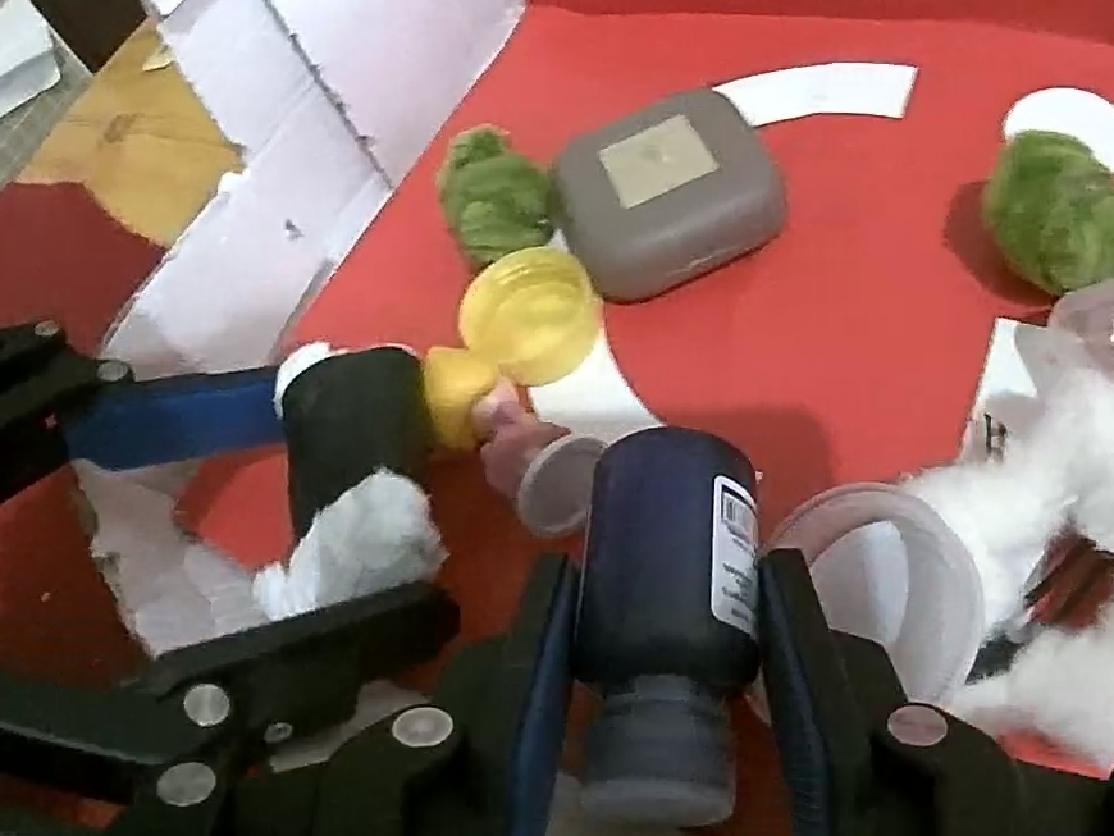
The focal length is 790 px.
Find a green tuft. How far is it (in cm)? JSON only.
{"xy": [491, 192], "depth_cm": 17.4}
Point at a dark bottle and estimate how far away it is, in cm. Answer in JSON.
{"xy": [663, 570], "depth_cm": 10.5}
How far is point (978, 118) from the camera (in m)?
0.176
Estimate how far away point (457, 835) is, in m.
0.065
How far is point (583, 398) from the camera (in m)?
0.164
